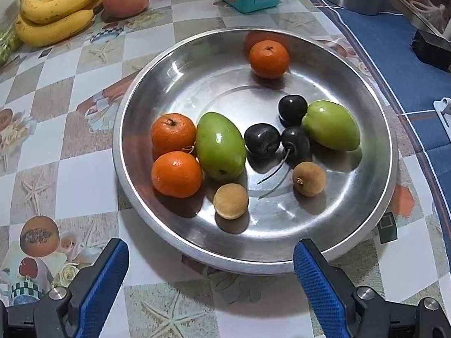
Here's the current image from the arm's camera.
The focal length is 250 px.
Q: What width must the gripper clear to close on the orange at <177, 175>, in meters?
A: The orange at <177, 175>: about 0.037 meters.
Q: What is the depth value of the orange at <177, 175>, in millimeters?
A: I'd estimate 174 millimeters.
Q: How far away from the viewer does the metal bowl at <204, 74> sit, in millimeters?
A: About 245 millimeters from the camera.
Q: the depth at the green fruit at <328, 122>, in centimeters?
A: Looks like 18.0 centimeters.
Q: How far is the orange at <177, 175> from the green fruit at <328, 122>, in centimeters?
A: About 12.3 centimeters.
